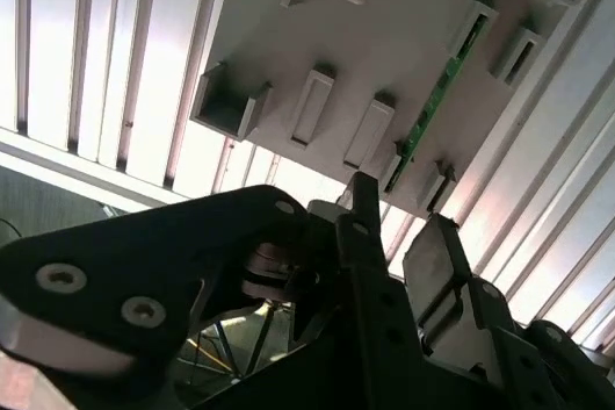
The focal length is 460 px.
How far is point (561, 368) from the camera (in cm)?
11.4
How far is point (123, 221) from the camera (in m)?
0.086
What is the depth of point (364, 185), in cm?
14.7
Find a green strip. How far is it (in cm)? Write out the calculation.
Location: (453, 69)
Endpoints: (385, 192), (480, 15)
Size in the image = √((480 - 385)² + (192 - 15)²) = 201 px
True size ≈ 13.5 cm
Depth = focal length × true size / size in the image = 460 × 13.5 / 201 = 30.9 cm
